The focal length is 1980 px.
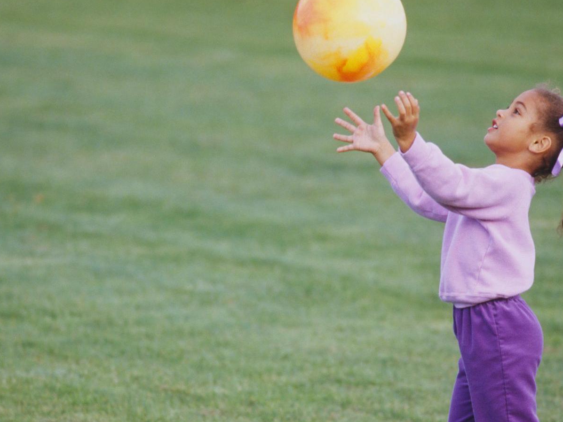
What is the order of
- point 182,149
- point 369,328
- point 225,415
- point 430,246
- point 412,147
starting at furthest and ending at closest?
point 182,149
point 430,246
point 369,328
point 225,415
point 412,147

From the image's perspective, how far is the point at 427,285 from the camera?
15.2 meters

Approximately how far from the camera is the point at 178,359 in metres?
11.9

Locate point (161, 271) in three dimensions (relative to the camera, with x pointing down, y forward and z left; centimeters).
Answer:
(48, 1541, 94)

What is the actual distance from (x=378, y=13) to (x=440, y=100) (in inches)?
870

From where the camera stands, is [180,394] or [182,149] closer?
[180,394]

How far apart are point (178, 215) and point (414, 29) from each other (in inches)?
957

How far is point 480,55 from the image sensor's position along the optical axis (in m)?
37.1

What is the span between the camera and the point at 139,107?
27570mm

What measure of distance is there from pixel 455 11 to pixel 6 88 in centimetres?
1911

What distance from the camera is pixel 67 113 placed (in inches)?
1042

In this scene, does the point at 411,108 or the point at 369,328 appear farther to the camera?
the point at 369,328

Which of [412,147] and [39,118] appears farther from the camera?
[39,118]

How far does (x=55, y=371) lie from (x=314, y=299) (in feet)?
11.4

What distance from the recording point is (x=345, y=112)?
690 cm

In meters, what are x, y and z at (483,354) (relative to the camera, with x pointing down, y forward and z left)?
(0.50, 6.90, -0.70)

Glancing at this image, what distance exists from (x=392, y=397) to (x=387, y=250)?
6.00 metres

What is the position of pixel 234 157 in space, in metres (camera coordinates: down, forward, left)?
(-0.63, 23.18, 0.55)

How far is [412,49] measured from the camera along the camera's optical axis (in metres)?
38.0

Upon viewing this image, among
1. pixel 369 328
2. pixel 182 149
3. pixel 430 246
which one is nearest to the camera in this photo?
pixel 369 328

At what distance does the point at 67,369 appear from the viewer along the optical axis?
1143 centimetres

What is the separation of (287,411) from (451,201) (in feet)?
13.1

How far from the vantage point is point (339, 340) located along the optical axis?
42.0 ft
